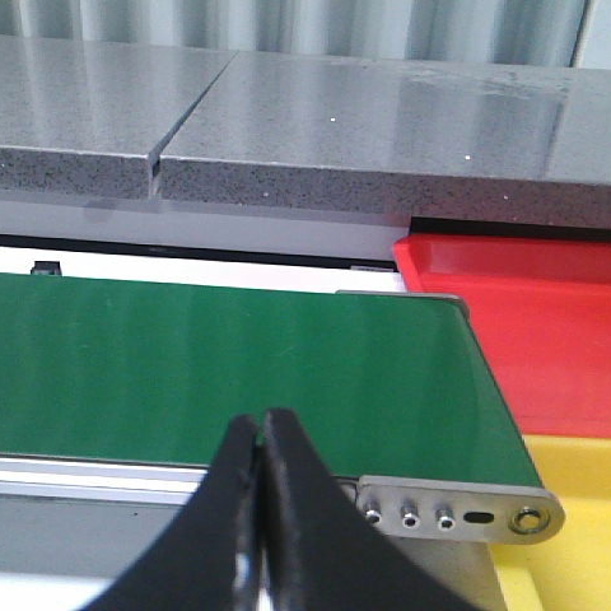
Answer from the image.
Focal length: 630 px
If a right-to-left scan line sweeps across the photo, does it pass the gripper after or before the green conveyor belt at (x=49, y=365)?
before
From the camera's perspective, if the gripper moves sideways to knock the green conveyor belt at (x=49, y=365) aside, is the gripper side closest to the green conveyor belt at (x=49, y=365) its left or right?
left
